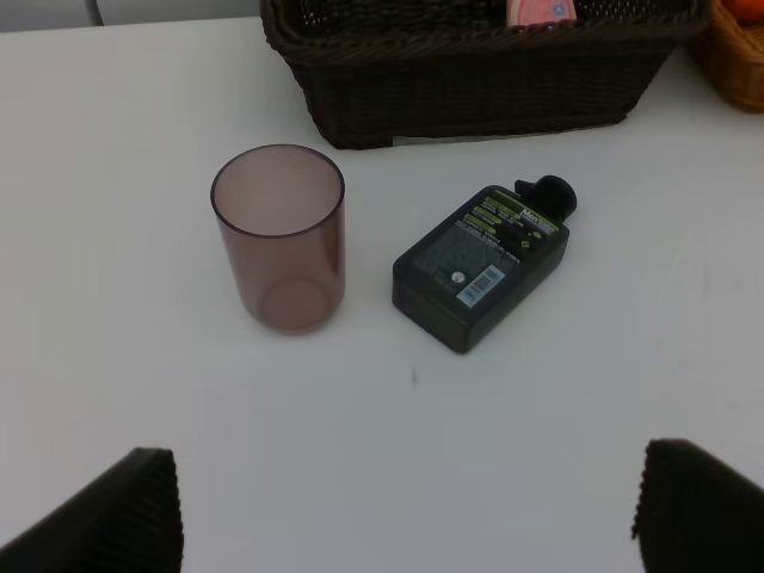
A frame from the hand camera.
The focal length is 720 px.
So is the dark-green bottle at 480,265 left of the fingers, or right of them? right
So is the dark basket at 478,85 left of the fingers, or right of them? right
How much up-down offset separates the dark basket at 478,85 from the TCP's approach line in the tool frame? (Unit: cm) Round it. 1 cm up
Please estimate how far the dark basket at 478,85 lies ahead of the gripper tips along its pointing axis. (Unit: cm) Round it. 41 cm
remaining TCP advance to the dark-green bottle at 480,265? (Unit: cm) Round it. 30 cm
